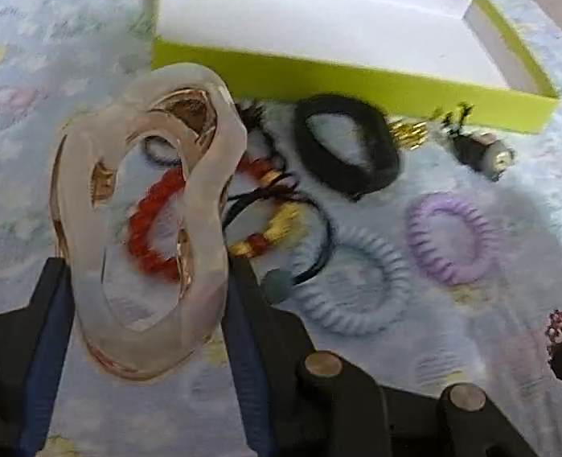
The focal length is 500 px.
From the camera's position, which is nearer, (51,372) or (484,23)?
(51,372)

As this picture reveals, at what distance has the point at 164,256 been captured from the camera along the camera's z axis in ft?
0.651

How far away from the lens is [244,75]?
0.252 meters

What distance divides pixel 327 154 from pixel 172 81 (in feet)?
0.372

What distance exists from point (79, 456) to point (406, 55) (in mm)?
318

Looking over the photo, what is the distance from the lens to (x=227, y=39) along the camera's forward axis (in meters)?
0.294

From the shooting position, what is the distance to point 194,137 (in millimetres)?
139

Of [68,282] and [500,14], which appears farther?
[500,14]

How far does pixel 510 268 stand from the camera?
0.806 ft

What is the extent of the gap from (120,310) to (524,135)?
291 mm

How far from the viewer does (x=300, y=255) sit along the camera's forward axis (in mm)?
210

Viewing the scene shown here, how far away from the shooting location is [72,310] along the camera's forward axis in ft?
0.362

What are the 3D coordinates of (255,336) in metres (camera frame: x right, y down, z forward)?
(-0.004, 0.021, 0.094)

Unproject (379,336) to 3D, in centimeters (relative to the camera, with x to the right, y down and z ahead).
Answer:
(4.3, 4.6, 20.4)

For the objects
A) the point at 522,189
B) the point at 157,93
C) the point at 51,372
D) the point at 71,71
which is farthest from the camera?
the point at 522,189

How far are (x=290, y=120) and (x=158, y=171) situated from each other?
83mm

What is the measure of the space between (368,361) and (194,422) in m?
0.073

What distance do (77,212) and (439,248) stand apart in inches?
7.21

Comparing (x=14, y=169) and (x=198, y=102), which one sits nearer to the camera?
(x=198, y=102)

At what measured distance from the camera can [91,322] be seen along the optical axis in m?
0.110

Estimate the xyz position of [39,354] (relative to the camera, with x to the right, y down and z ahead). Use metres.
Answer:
(-0.043, 0.025, 0.082)

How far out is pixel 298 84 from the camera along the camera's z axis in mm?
262

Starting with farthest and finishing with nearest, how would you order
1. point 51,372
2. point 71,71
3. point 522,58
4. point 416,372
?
point 522,58
point 71,71
point 416,372
point 51,372
